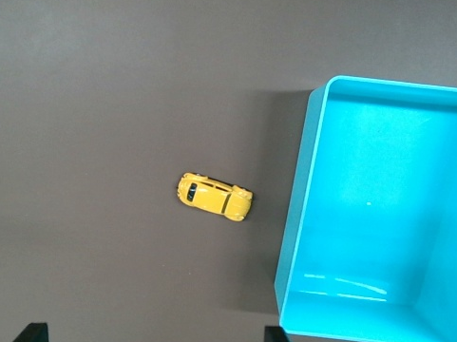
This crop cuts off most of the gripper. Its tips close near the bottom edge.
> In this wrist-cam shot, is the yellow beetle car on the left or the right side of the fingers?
right
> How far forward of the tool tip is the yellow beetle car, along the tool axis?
34.6 centimeters
